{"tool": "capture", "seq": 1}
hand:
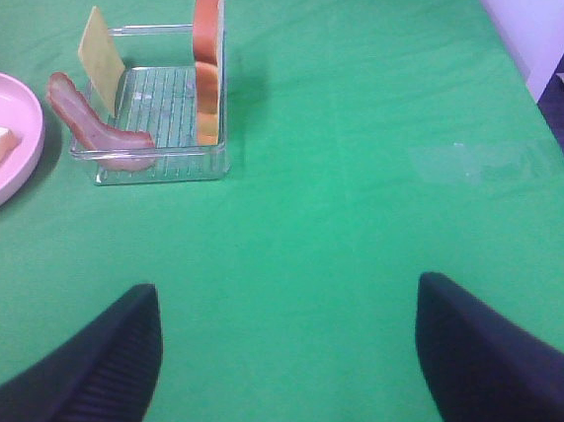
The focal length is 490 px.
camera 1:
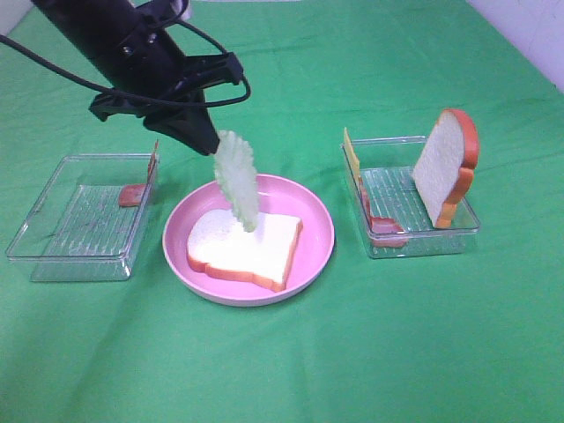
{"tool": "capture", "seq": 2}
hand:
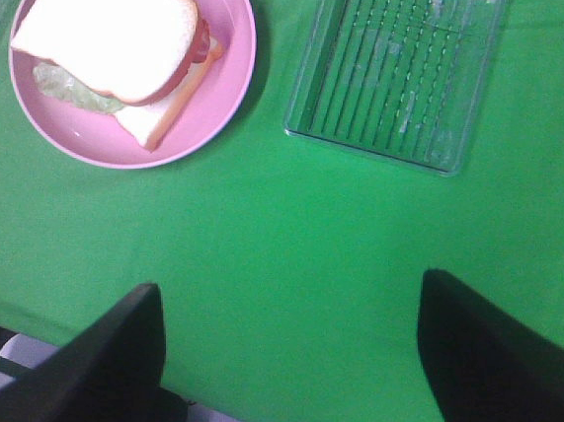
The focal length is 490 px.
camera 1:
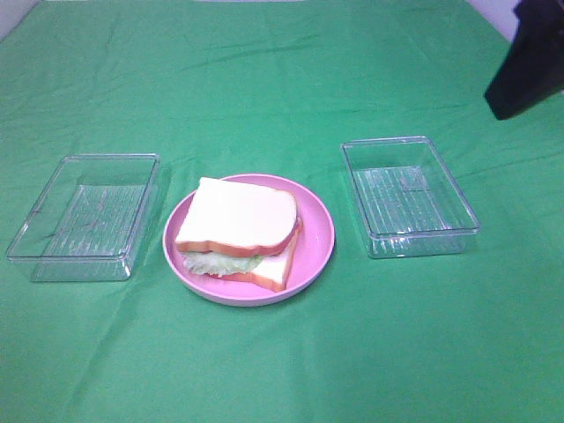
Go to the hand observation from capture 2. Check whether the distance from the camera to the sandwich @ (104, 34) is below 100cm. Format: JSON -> {"estimate": true}
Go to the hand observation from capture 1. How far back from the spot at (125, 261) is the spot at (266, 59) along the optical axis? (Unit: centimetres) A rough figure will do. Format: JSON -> {"estimate_cm": 16}
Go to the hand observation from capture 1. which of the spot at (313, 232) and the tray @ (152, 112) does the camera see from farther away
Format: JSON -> {"estimate": "tray @ (152, 112)"}
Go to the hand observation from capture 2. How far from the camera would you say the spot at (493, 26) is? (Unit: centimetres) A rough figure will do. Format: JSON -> {"estimate_cm": 41}
